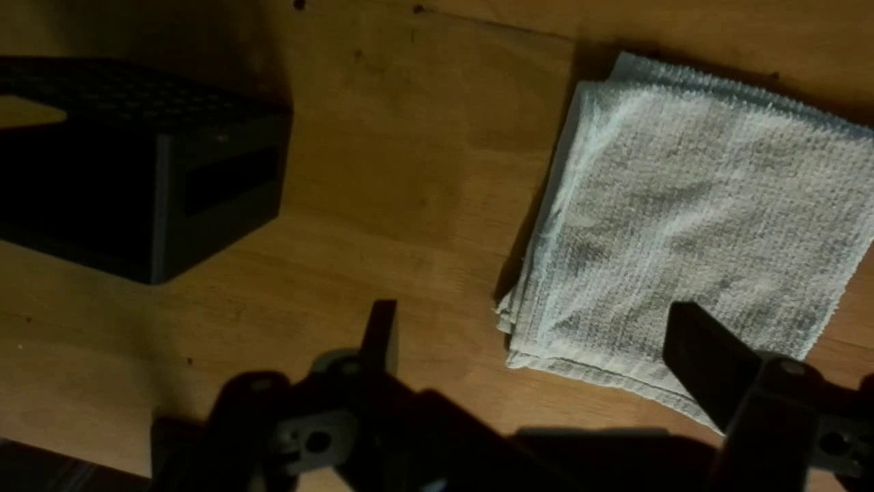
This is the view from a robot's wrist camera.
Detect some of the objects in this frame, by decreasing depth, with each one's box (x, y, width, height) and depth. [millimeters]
- folded white cloth: [498, 54, 376, 370]; 308 mm
- black plastic box: [0, 57, 292, 227]; 226 mm

